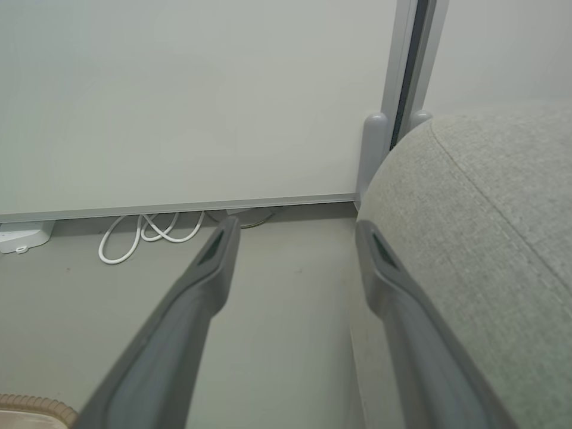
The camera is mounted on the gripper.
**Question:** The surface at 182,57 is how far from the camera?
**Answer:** The estimated depth of the surface at 182,57 from the camera is 40.8 centimeters.

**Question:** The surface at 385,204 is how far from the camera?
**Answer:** The estimated depth of the surface at 385,204 from the camera is 21.6 centimeters.

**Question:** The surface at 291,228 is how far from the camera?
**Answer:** The estimated depth of the surface at 291,228 from the camera is 62.3 centimeters.

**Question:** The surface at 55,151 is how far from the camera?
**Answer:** The estimated depth of the surface at 55,151 from the camera is 48.5 centimeters.

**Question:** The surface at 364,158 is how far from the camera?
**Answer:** The estimated depth of the surface at 364,158 from the camera is 52.3 centimeters.

